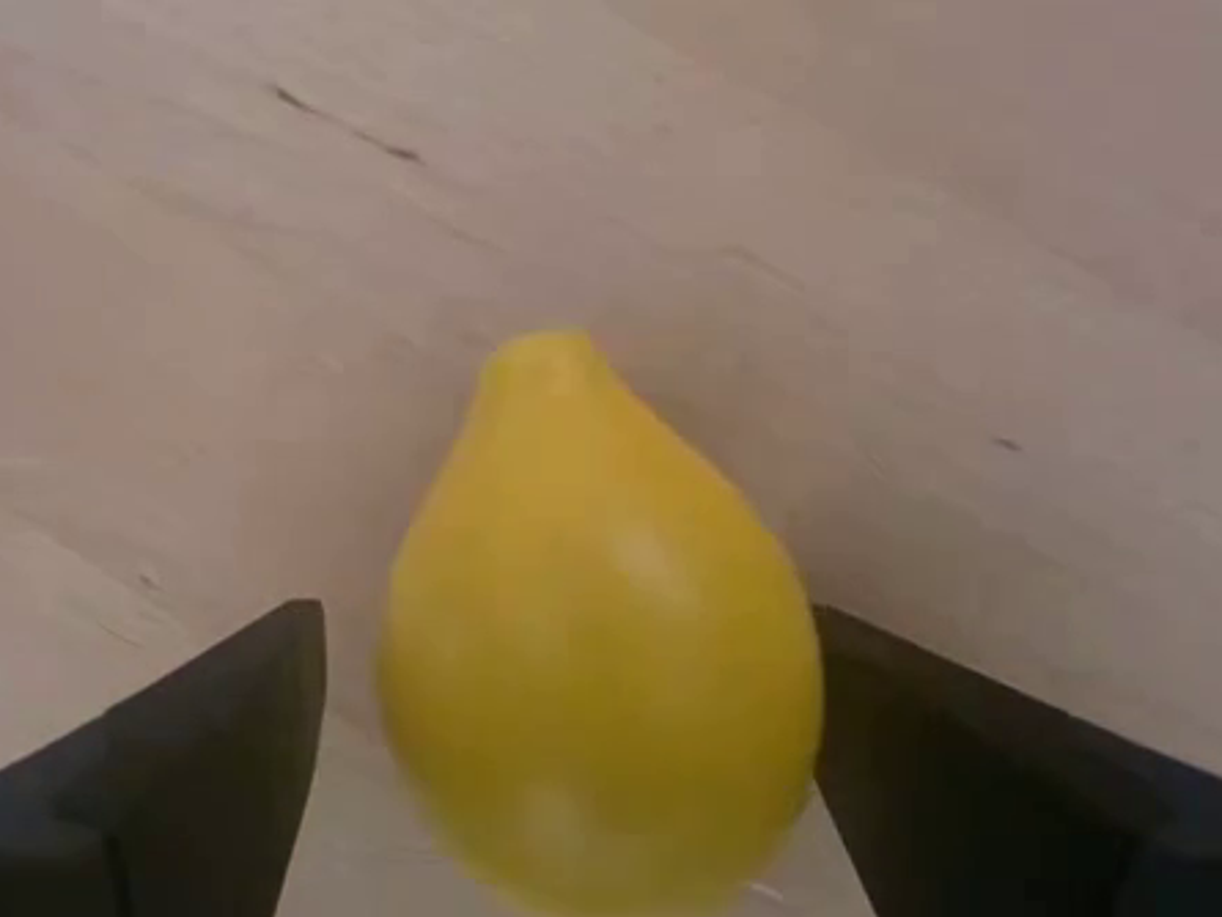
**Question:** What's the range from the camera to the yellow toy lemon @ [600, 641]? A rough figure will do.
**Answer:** 8 cm.

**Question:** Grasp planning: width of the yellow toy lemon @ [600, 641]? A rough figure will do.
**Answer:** 5 cm.

